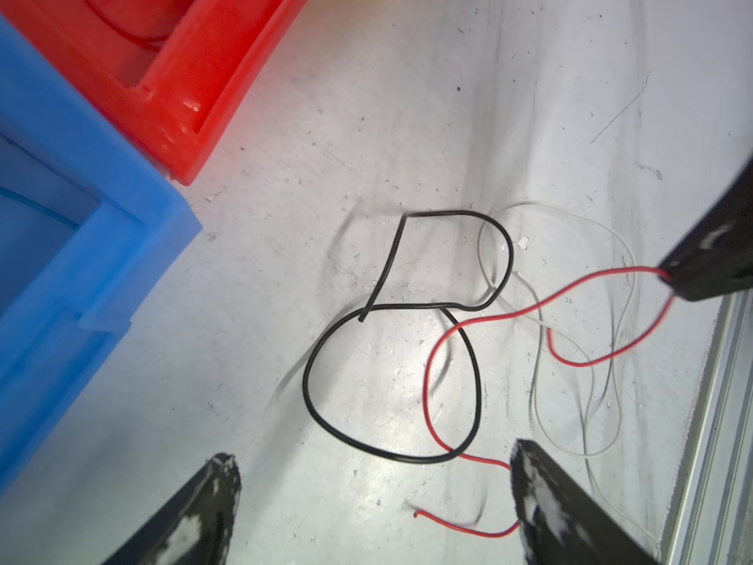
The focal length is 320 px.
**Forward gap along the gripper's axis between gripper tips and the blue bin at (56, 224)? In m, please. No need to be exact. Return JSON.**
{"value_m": 0.05}

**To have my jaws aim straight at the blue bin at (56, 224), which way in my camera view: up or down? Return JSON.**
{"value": "up"}

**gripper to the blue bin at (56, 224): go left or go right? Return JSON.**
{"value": "left"}

